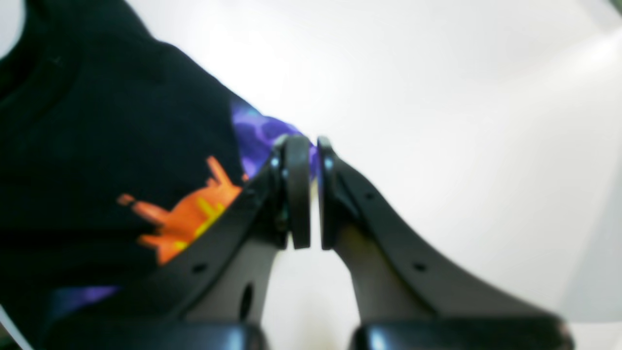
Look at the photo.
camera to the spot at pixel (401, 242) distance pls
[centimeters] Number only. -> 6.1
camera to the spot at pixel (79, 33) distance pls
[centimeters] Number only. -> 21.3
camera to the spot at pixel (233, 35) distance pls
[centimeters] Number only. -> 23.7
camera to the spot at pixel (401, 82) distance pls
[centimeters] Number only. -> 25.9
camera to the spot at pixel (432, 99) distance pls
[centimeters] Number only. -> 26.2
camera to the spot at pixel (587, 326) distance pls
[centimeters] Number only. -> 25.7
